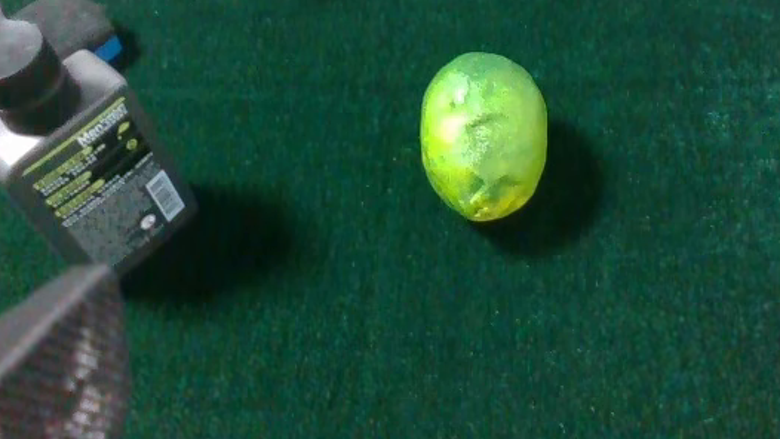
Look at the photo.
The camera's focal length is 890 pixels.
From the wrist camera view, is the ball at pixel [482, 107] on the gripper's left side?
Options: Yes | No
No
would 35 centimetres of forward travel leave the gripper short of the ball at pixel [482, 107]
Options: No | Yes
No
